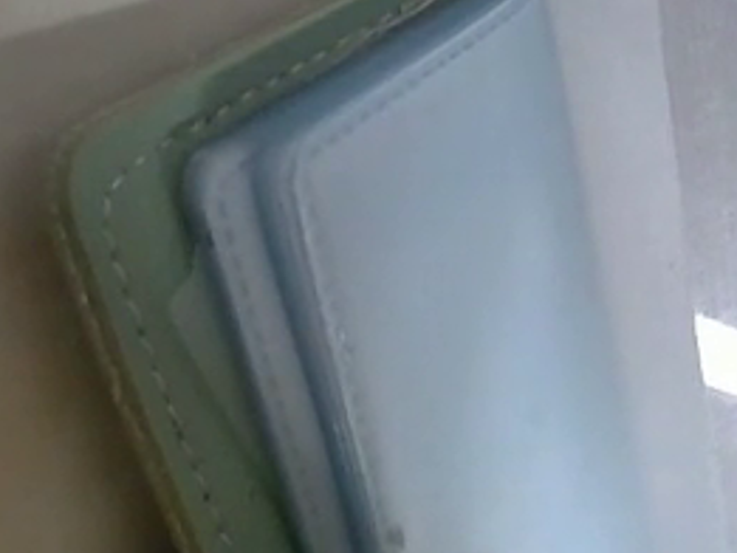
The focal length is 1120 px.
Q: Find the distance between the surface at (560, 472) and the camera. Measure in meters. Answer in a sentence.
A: The camera sees the surface at (560, 472) at a depth of 0.114m.
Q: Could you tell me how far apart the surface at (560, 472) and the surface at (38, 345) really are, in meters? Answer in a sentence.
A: The distance of the surface at (560, 472) from the surface at (38, 345) is about 0.056m.
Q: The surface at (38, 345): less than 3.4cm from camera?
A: No
